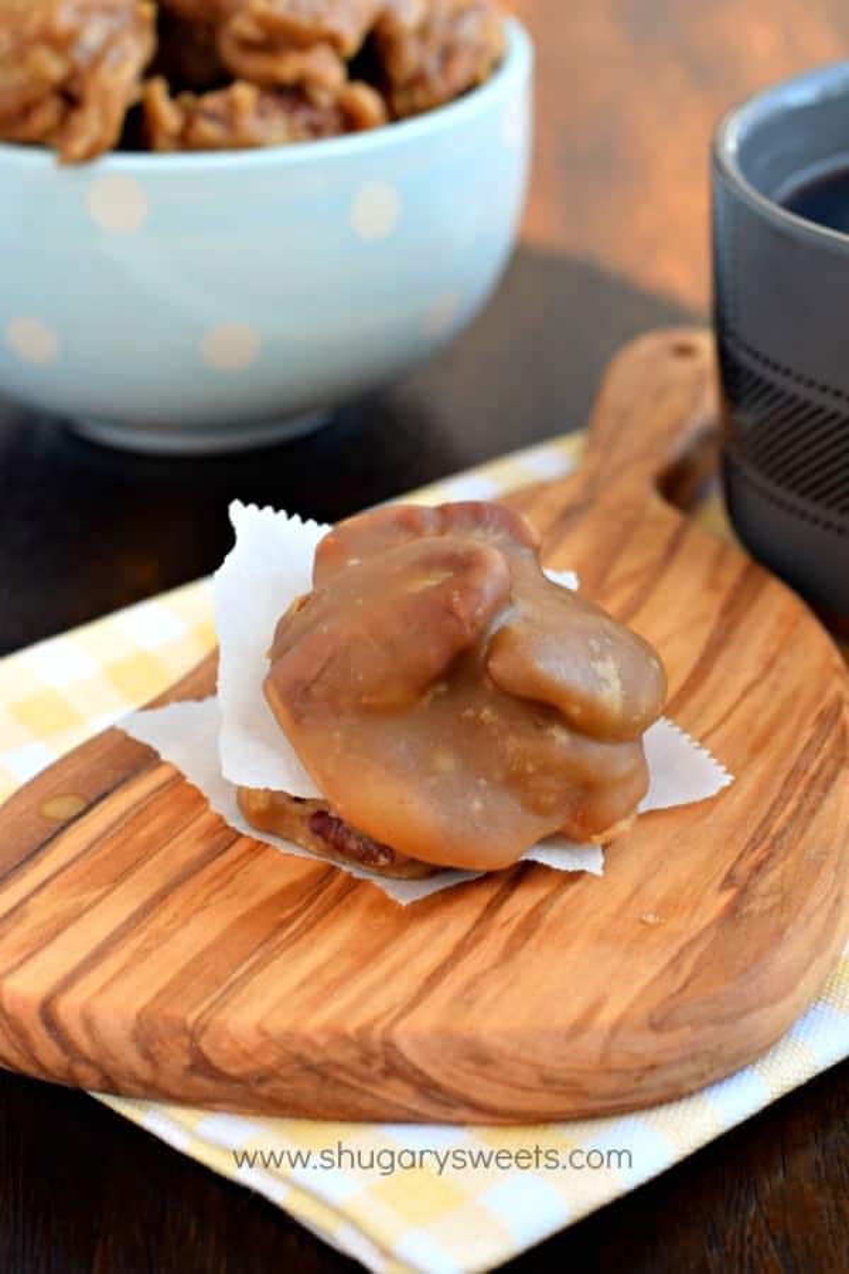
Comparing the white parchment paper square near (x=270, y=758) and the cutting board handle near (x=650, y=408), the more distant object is the cutting board handle.
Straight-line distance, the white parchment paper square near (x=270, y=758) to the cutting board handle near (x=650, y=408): 6.3 inches.
